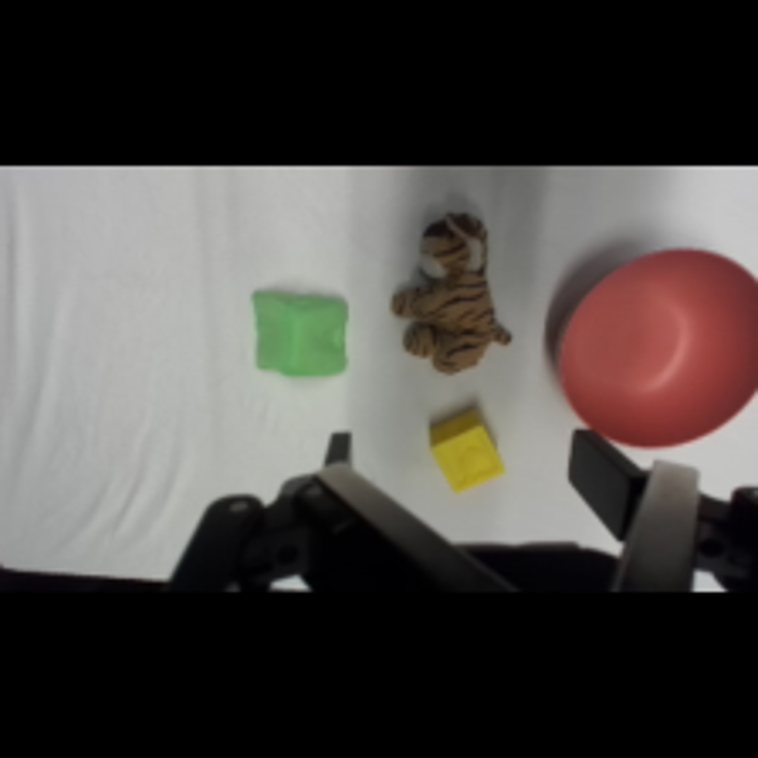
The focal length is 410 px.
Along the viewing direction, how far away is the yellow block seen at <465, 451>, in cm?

39.6 cm.

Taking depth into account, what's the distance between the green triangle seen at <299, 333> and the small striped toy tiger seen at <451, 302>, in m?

0.143 m.

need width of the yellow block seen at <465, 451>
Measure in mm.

55 mm.

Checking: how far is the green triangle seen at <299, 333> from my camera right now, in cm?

38.4 cm.

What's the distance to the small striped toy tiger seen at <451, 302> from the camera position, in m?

0.351 m.

